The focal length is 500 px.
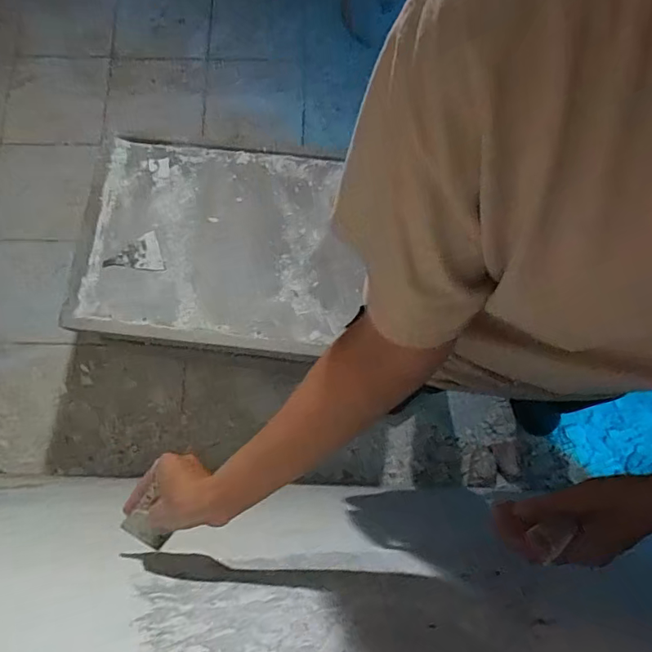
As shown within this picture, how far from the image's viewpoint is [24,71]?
5.084ft

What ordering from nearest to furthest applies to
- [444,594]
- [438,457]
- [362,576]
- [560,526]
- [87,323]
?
[560,526] < [444,594] < [362,576] < [87,323] < [438,457]

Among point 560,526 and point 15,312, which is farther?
point 15,312

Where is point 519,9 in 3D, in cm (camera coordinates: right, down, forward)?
(6.1, -9.9, 15.8)

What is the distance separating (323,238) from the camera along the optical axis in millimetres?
1078

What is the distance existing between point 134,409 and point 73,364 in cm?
20.7

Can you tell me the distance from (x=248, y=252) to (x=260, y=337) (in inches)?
7.59

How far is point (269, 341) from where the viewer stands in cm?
100.6

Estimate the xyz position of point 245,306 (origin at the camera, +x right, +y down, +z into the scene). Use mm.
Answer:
(-166, -40, 1034)

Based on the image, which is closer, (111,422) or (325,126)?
(111,422)

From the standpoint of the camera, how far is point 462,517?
48.62 inches

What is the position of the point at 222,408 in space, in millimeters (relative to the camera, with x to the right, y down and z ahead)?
(-283, 225, 1377)

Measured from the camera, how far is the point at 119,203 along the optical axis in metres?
1.073

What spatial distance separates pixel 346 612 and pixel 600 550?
7.84 inches

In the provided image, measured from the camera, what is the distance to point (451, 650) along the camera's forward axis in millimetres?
331

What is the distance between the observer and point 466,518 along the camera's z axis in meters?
1.231

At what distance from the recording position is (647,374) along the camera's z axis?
0.306 metres

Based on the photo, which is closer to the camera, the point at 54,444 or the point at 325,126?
the point at 54,444

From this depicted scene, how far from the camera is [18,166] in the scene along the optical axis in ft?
5.008

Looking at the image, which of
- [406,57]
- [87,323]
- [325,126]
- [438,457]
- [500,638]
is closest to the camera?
[406,57]

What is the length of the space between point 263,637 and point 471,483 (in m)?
1.058

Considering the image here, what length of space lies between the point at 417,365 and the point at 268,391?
3.443ft

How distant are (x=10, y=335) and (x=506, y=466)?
1.397m
